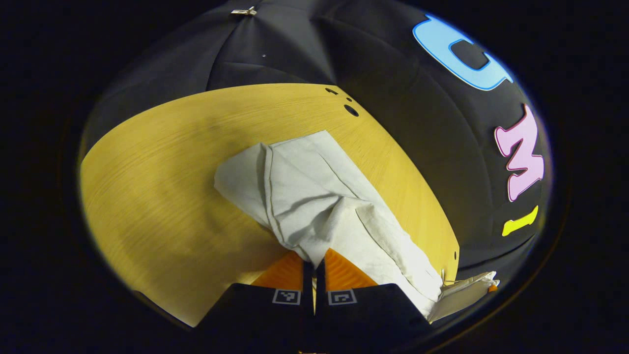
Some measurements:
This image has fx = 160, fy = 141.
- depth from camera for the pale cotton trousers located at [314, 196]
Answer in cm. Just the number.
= 16.2
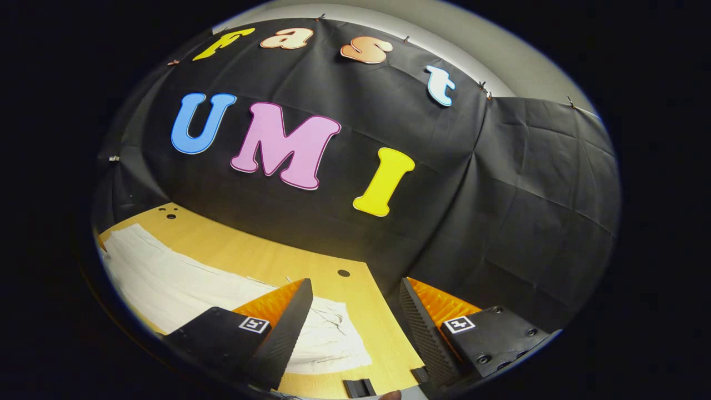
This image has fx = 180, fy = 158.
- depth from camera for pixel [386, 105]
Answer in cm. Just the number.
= 66.0
